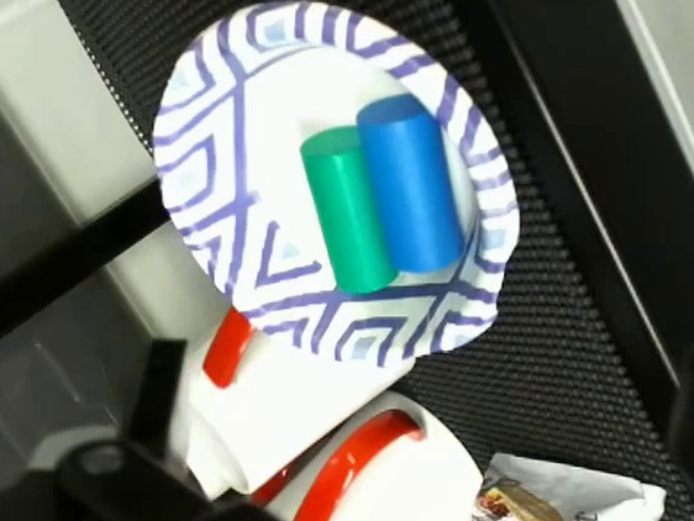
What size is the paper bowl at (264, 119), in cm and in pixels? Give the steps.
Physical span ≈ 14.5 cm
Edges: (216, 22), (459, 346)
Span in pixels = √((459 − 216)² + (346 − 22)²) = 405 px
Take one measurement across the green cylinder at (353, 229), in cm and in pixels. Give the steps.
Physical span ≈ 6.4 cm
Edges: (325, 129), (371, 292)
Span in pixels = √((371 − 325)² + (292 − 129)²) = 169 px
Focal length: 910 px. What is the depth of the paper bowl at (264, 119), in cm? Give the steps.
Depth = focal length × physical span ÷ span in pixels = 910 × 14.5 ÷ 405 = 32.6 cm
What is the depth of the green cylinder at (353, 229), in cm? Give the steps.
Depth = focal length × physical span ÷ span in pixels = 910 × 6.4 ÷ 169 = 34.5 cm
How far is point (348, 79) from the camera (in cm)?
33.4
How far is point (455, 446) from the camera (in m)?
0.478
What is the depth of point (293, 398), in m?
0.424
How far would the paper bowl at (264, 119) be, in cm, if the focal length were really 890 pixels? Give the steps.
Depth = focal length × physical span ÷ span in pixels = 890 × 14.5 ÷ 405 = 31.9 cm
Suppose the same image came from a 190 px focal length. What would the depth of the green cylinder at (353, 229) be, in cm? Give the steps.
Depth = focal length × physical span ÷ span in pixels = 190 × 6.4 ÷ 169 = 7.2 cm
